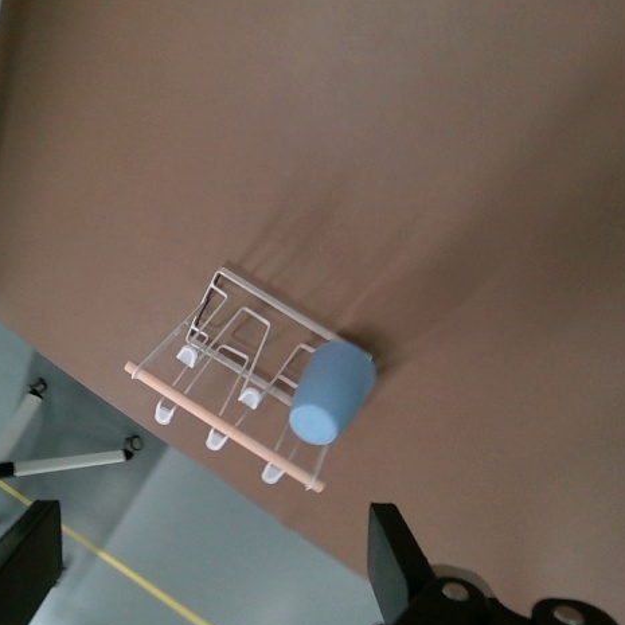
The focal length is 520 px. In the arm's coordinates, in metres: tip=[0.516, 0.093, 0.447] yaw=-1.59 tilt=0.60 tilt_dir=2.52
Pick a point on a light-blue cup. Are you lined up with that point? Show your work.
Light-blue cup: pixel (340, 375)
Where the gripper would land, going straight down: (402, 145)
Offset right in the image ≈ -0.025 m
Offset up in the image ≈ -0.231 m
Image right, in the arm's axes = (cos(yaw), sin(yaw)) = (cos(-1.59), sin(-1.59)) = (-0.019, -1.000)
Image up, in the arm's axes = (-sin(yaw), cos(yaw)) = (1.000, -0.019)
Move = offset right × image right + offset up × image up = -0.025 × (-0.019, -1.000) + (-0.231) × (1.000, -0.019) = (-0.231, 0.029) m
Target = tip + move = (0.516, 0.093) + (-0.231, 0.029) = (0.285, 0.122) m
Distance to move = √((-0.231)² + 0.029²) = 0.233 m
Lined up (within 0.02 m)? 0.233 ≥ 0.02, so no
